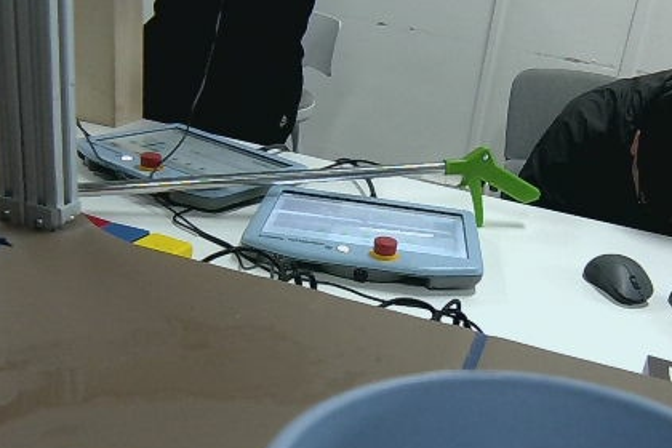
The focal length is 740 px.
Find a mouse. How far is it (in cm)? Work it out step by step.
Pixel: (618, 276)
Opposite edges: (594, 258), (647, 298)
Apparent size = sqrt((647 - 594)^2 + (298 - 258)^2) = 66 px
Actual size: about 8.8 cm
Depth = focal length * actual size / apparent size = 740 * 8.8 / 66 = 98.7 cm
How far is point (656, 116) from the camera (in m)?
1.14
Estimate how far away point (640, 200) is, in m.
1.21
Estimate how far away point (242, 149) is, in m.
1.28
